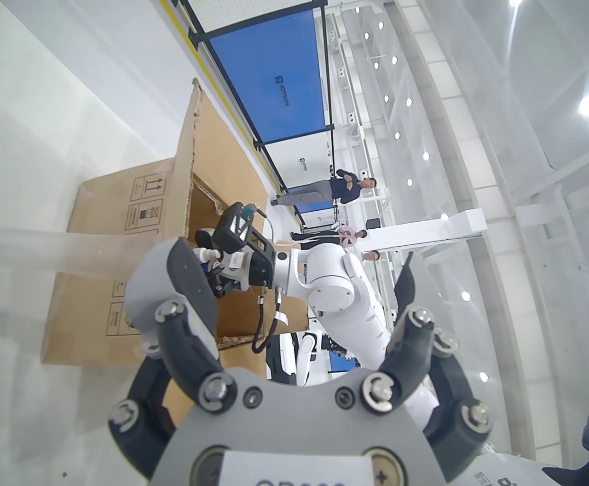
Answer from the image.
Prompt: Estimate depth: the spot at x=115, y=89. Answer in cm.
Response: 101.3 centimeters

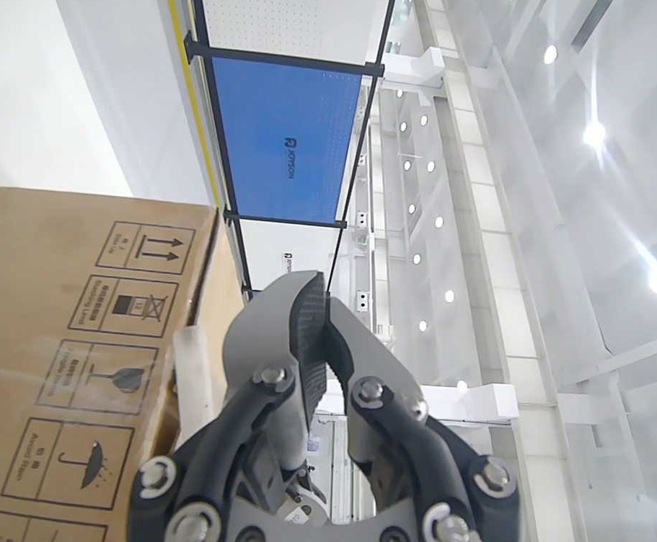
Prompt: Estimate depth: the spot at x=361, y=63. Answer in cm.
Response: 212.2 centimeters

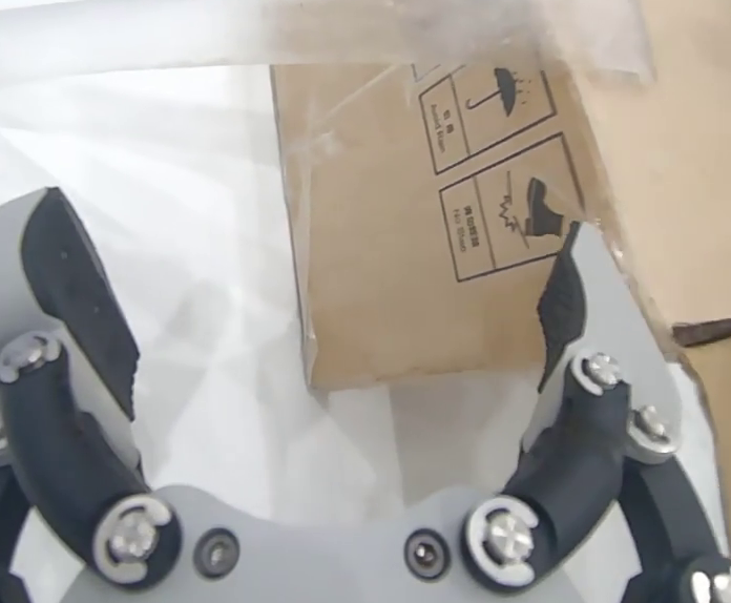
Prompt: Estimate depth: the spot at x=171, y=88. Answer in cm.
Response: 22.9 centimeters

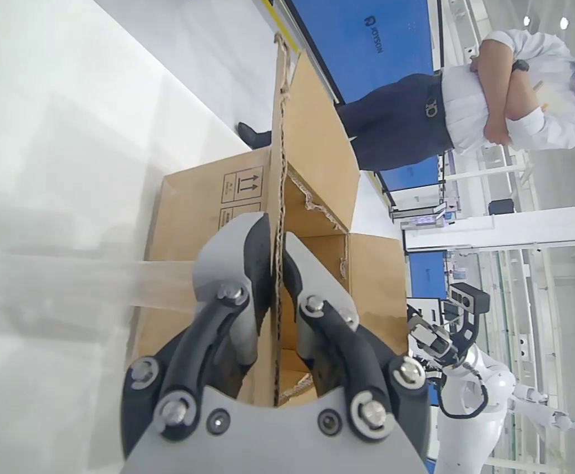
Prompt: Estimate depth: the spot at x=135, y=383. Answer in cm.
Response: 6.6 centimeters

